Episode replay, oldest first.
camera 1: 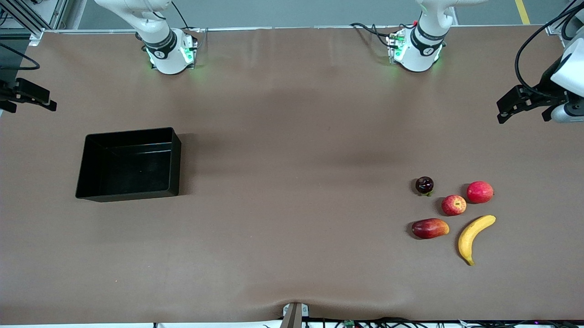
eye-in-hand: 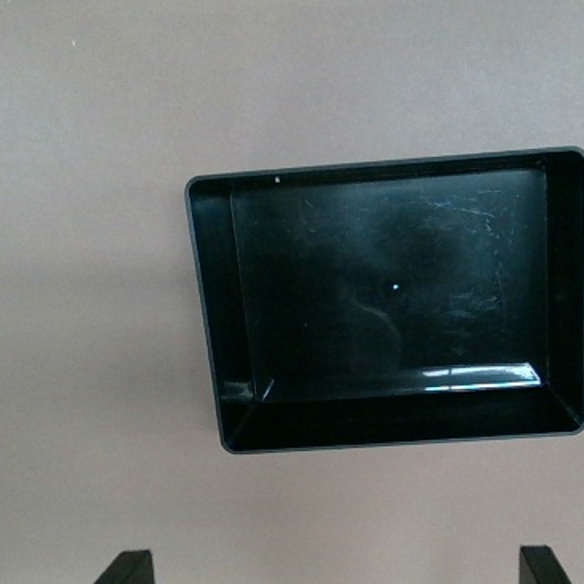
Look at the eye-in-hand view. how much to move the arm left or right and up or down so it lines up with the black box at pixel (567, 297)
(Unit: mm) You'd go 184 millimeters right and 44 millimeters up.
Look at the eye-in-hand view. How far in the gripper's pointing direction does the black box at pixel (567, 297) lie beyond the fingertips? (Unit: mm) About 398 millimeters along the axis.
